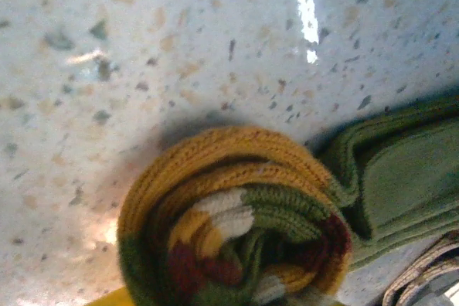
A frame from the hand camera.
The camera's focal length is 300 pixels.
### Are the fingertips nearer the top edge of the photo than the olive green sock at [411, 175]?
no

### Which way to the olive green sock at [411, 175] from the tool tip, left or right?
right

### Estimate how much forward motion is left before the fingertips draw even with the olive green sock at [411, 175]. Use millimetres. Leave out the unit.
18

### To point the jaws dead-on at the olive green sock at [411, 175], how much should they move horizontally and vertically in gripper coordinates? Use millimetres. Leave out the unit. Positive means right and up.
(62, 30)

